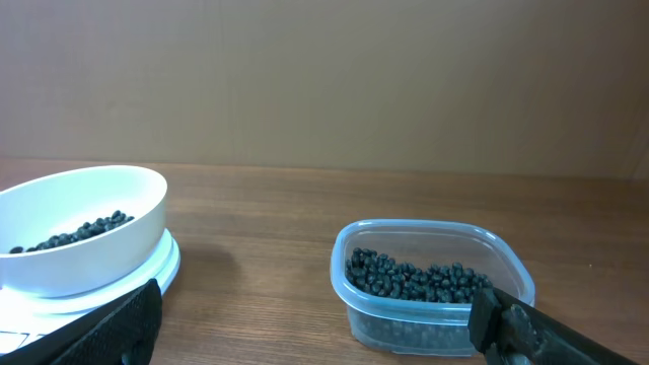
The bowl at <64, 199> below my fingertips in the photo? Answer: No.
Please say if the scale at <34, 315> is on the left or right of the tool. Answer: Left.
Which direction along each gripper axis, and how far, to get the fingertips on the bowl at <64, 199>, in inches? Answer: Left 11.4 inches, down 3.9 inches and forward 9.8 inches.
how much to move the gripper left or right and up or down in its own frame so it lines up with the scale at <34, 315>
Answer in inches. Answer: Left 9.9 inches and down 6.1 inches.
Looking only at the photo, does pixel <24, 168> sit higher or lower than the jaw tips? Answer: Higher.
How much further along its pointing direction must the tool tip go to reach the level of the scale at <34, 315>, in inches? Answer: 5.4 inches.
